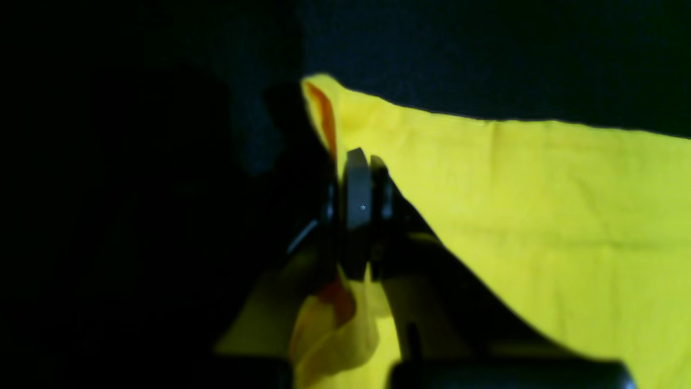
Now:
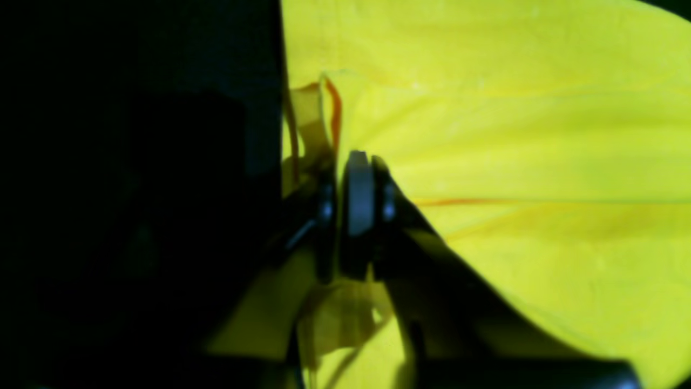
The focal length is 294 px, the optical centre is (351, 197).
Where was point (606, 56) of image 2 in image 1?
out of view
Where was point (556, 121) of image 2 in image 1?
out of view
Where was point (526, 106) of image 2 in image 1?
out of view
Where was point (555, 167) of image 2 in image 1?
out of view
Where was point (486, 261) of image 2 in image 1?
out of view
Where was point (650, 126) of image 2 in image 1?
out of view
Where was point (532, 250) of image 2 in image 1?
out of view
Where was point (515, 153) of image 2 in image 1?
out of view
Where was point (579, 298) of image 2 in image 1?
out of view
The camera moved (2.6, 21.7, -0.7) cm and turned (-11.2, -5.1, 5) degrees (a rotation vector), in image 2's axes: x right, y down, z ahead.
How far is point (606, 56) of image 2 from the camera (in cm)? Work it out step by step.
Same point in image 1: out of view, so can't triangulate
Depth by eye ~ 15.5 cm
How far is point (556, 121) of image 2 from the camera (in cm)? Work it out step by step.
Same point in image 1: out of view, so can't triangulate
Depth by eye ~ 15.3 cm
